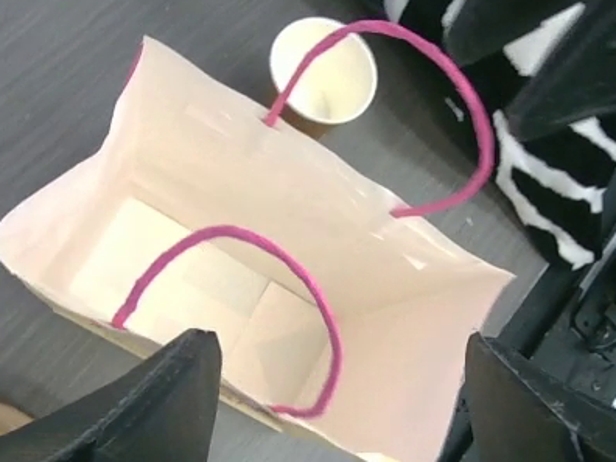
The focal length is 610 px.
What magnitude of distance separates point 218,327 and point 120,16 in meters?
0.28

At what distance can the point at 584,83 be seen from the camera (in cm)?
18.1

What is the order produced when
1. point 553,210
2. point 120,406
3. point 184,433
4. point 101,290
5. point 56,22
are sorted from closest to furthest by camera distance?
point 120,406 → point 184,433 → point 101,290 → point 56,22 → point 553,210

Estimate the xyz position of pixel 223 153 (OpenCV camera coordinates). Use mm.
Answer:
(-45, -41, 333)

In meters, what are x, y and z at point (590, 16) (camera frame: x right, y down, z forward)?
(0.080, -0.061, 0.170)

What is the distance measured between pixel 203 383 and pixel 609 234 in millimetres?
635

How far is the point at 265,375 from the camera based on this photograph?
0.52 metres

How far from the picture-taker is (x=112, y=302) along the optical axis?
0.50m

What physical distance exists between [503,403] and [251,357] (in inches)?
16.93

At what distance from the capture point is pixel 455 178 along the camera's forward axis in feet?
2.01

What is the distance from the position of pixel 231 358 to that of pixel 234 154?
0.24m

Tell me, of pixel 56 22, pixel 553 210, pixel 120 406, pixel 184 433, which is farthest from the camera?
pixel 553 210

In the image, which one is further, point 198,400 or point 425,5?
point 425,5

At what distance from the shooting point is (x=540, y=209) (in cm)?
58.3

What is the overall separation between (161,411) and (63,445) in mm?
24

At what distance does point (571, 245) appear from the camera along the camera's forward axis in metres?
0.60

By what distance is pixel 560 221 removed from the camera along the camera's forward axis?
586 mm

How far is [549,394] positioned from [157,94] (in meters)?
0.24

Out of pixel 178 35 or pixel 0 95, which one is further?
pixel 178 35

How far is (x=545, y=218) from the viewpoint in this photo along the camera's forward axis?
58.8 cm

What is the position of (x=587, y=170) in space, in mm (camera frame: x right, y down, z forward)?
(255, -56, 542)

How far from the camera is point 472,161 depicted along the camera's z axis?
623 millimetres

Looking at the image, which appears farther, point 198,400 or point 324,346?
point 324,346
